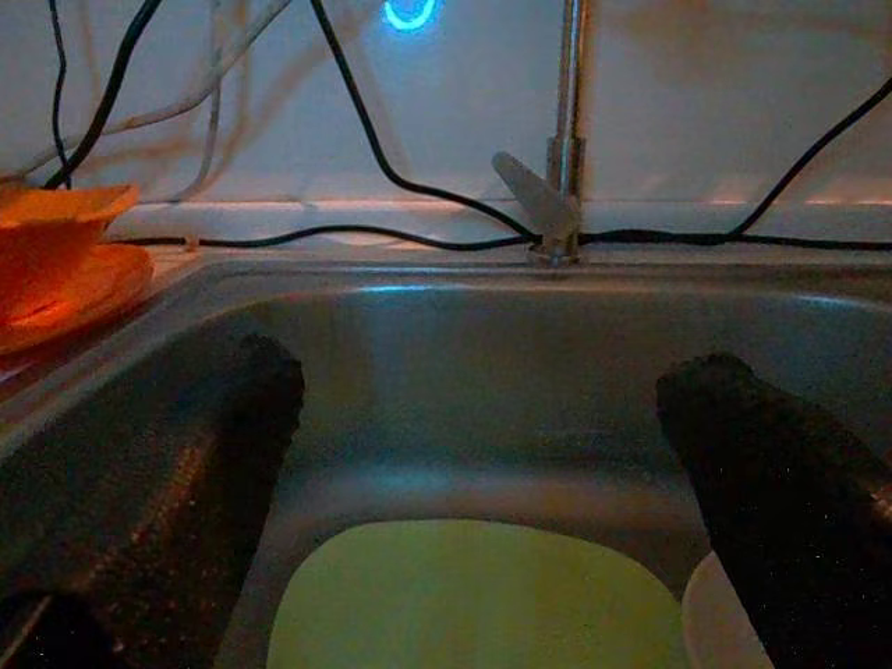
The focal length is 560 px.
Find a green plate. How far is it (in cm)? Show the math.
Pixel: (474, 601)
Endpoints: (285, 594), (669, 594)
Span in the image = 669 - 285 = 384 px
Real span ≈ 22.7 cm
Distance = focal length · real span / span in the image = 560 · 22.7 / 384 = 33.1 cm
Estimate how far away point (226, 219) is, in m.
0.452
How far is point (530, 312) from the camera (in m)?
0.382
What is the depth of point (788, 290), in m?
0.366
